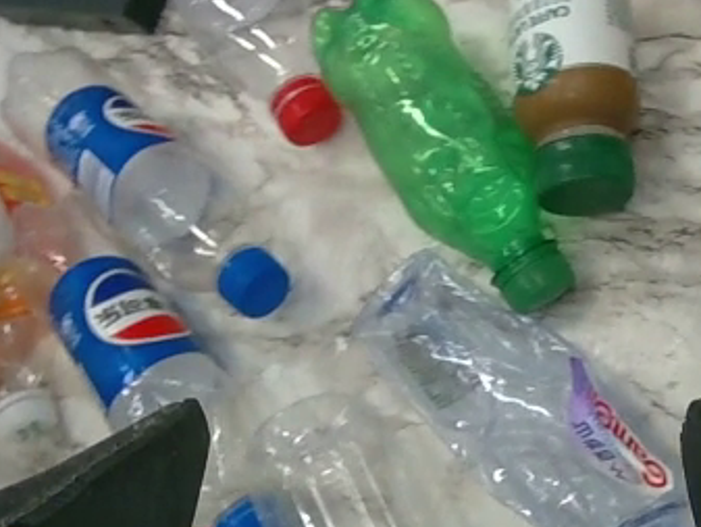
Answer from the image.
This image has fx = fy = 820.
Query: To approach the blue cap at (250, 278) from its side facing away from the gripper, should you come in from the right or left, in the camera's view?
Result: left
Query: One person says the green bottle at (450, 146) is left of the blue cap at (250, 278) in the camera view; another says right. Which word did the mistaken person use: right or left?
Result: left
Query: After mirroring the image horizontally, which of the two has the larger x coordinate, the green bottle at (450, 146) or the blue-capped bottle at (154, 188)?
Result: the blue-capped bottle
